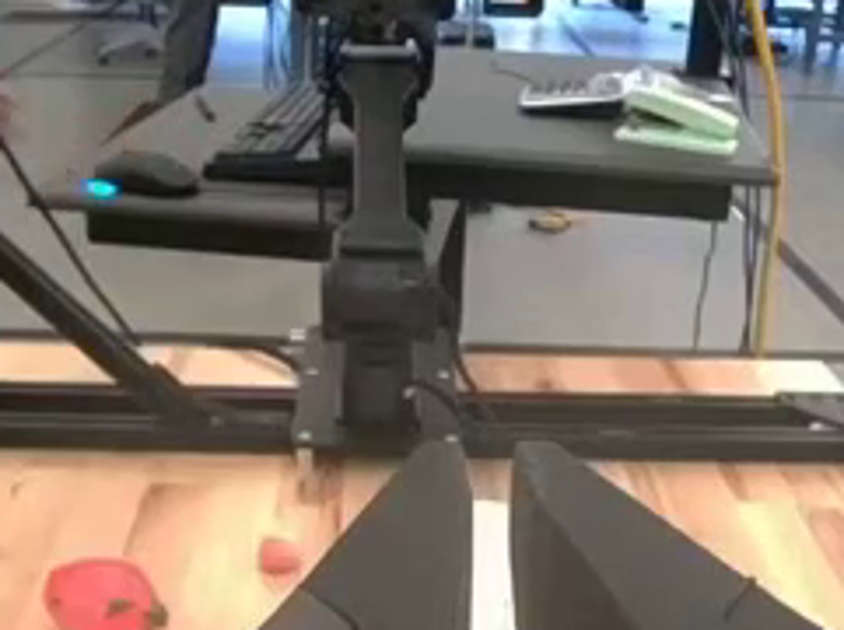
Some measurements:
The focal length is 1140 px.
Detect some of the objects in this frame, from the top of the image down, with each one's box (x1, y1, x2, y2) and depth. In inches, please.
1. black keyboard: [203, 84, 326, 182], 50.7 in
2. black computer mouse: [95, 150, 200, 200], 48.7 in

